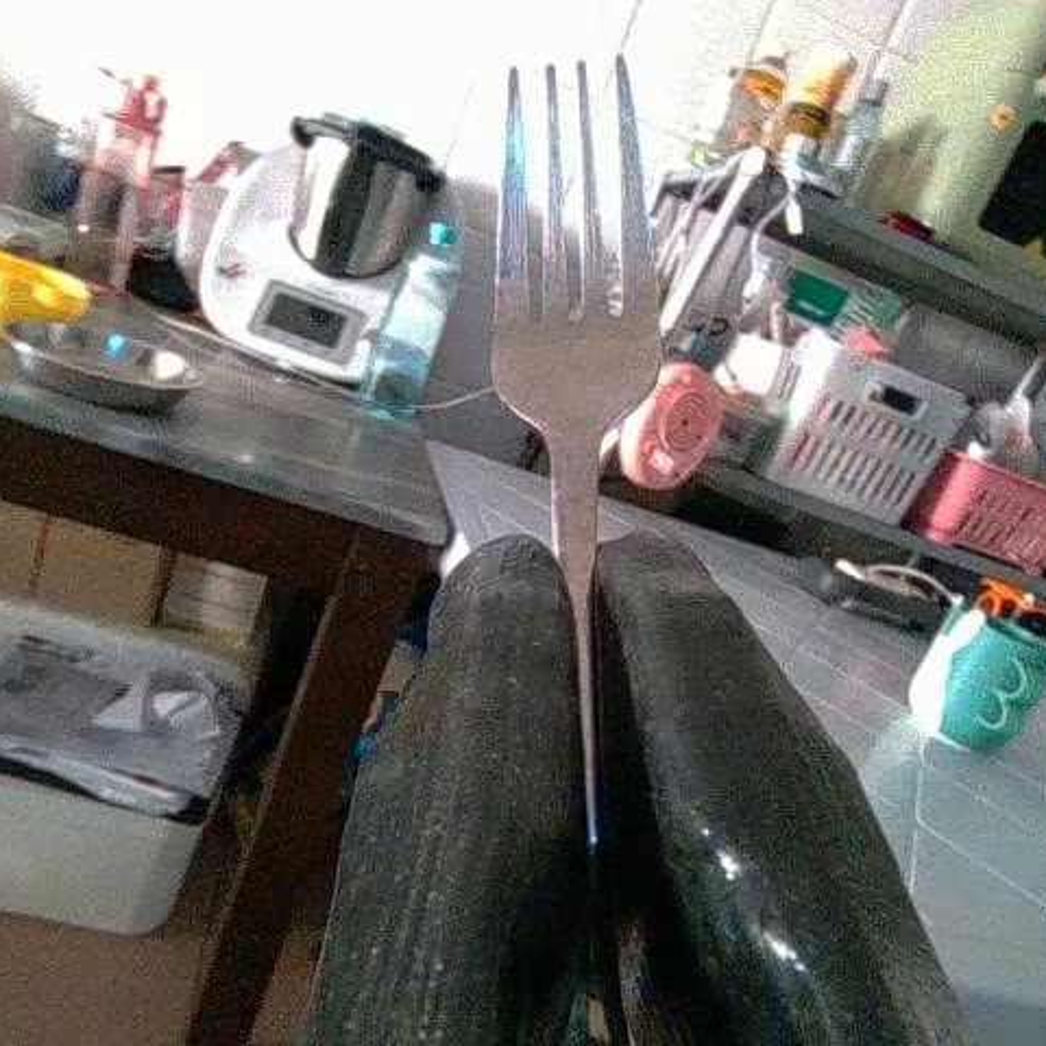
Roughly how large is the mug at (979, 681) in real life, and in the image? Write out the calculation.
Real size ~ 10.8 cm
Endpoints: (949, 739), (1012, 622)
Size in the image = sqrt((1012 - 949)**2 + (739 - 622)**2) = 133 px
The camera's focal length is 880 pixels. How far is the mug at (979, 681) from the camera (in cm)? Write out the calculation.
Depth = focal length * real size / size in the image = 880 * 10.8 / 133 = 71.5 cm
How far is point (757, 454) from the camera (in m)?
1.145
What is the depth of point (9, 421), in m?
0.663
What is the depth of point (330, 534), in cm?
74.3
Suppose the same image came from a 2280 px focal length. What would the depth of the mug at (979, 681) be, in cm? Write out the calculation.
Depth = focal length * real size / size in the image = 2280 * 10.8 / 133 = 185.1 cm
